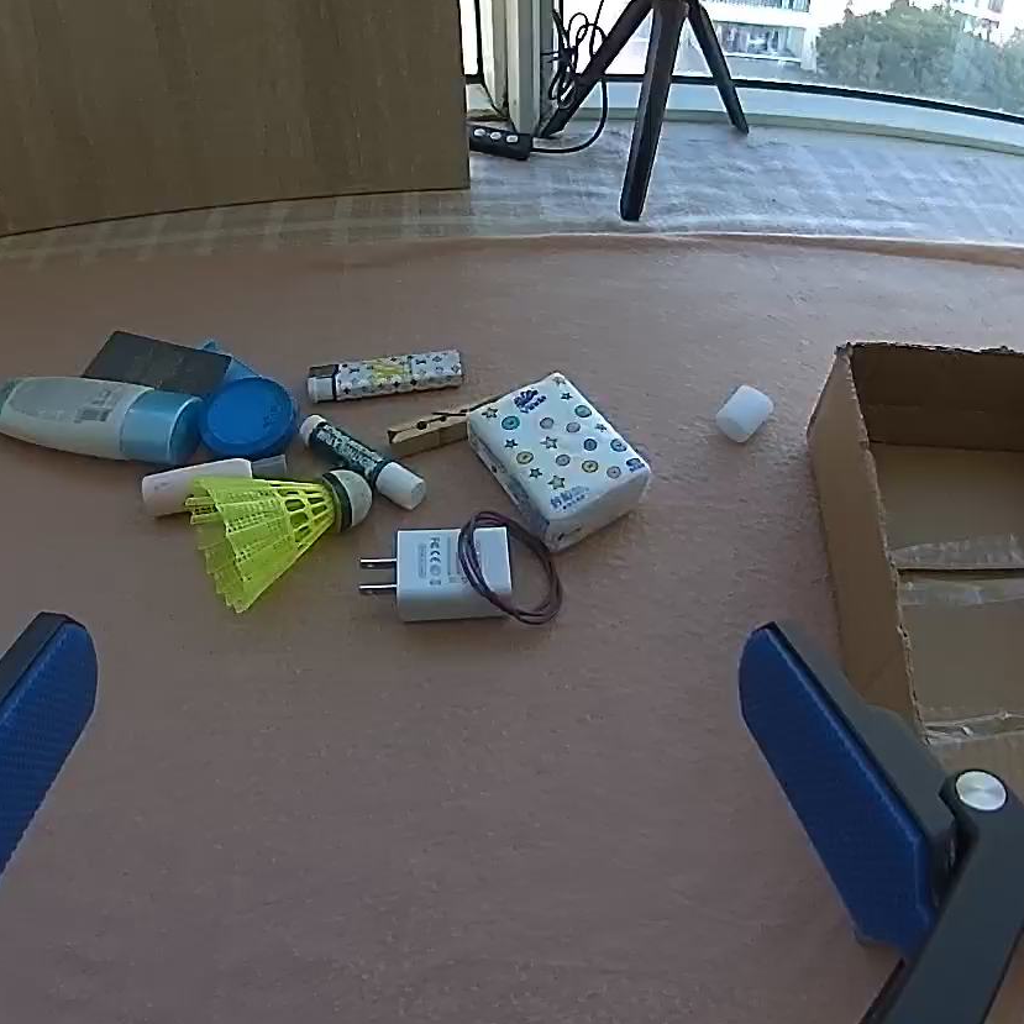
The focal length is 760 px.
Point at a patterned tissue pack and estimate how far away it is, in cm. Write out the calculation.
Position in the image: (561, 460)
Opposite edges: (506, 491), (609, 421)
Apparent size = sqrt((609 - 506)**2 + (491 - 421)**2) = 125 px
True size ~ 5.7 cm
Depth = focal length * true size / apparent size = 760 * 5.7 / 125 = 34.7 cm
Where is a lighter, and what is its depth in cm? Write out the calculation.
Position in the image: (388, 377)
Opposite edges: (307, 386), (463, 367)
Apparent size = sqrt((463 - 307)**2 + (386 - 367)**2) = 157 px
True size ~ 8.1 cm
Depth = focal length * true size / apparent size = 760 * 8.1 / 157 = 39.2 cm
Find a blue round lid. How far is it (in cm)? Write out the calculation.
Position in the image: (248, 416)
Opposite edges: (201, 418), (298, 418)
Apparent size = 298 - 201 = 97 px
True size ~ 5.0 cm
Depth = focal length * true size / apparent size = 760 * 5.0 / 97 = 39.2 cm
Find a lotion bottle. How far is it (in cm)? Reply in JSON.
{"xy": [85, 416], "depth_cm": 36.6}
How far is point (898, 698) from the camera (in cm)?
20.8
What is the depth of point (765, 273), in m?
0.444
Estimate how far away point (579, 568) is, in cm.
31.9
